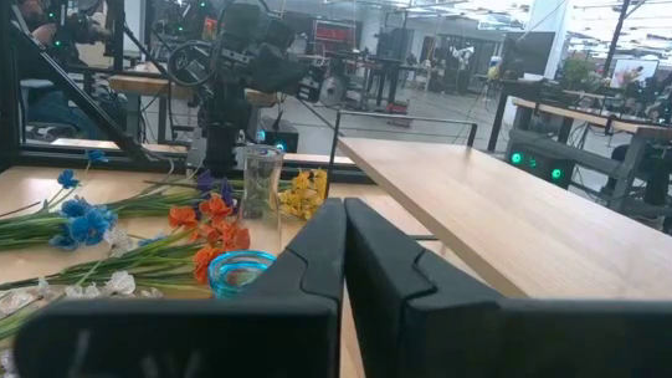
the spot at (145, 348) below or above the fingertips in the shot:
below
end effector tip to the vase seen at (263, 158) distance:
39.3 centimetres
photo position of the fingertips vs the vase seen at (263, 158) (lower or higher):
lower
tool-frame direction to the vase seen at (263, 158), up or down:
down
